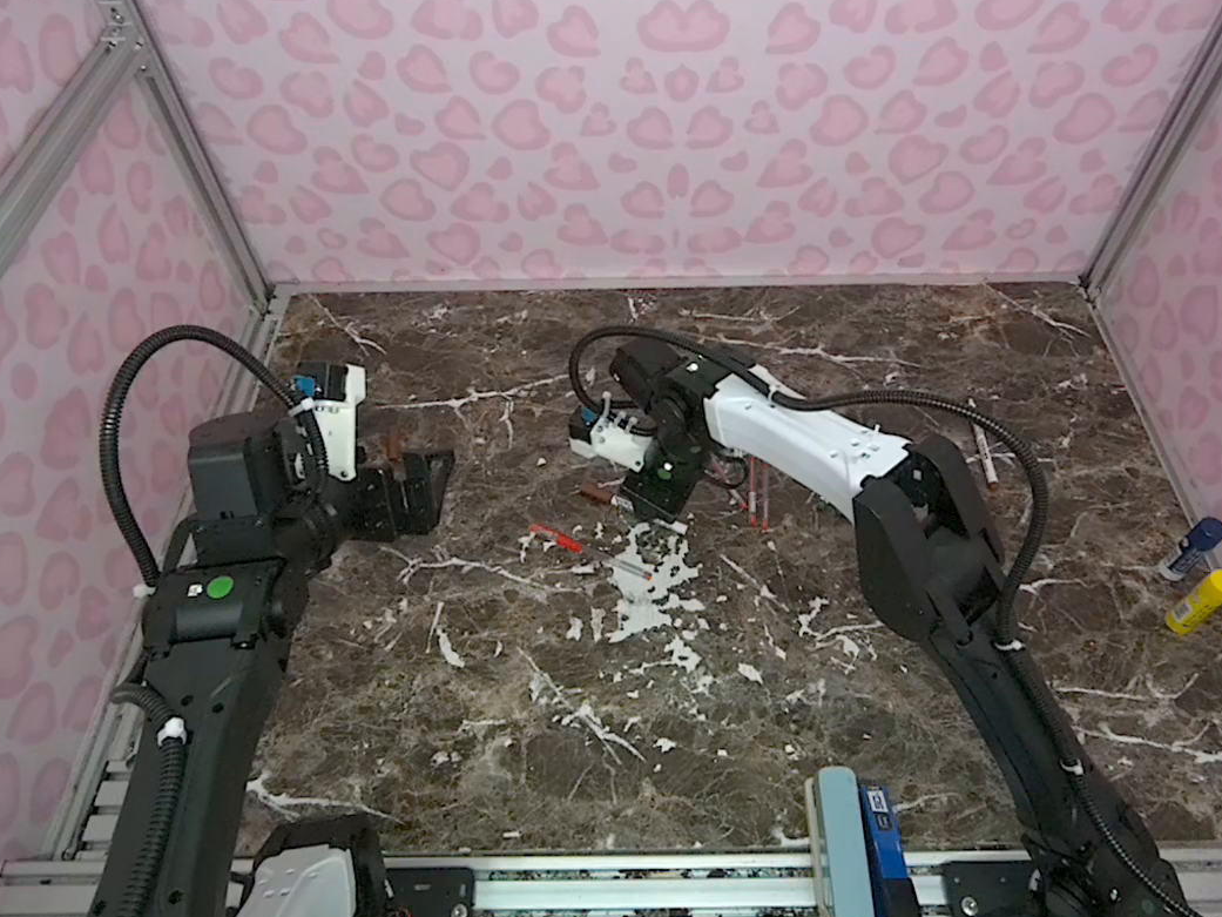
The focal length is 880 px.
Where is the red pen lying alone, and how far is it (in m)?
(539, 528), 0.985 m
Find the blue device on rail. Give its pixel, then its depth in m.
(890, 888), 0.721 m
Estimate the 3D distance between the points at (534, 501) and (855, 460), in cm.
46.9
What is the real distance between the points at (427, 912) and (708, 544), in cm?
43.8
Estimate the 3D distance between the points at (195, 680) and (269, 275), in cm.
86.8
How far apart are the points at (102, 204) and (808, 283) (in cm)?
86.5
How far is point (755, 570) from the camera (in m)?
0.956
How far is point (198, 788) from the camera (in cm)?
45.3
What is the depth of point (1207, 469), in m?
1.056
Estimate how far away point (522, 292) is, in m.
1.227
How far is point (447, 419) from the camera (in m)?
1.095
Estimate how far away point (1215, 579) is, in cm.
84.8
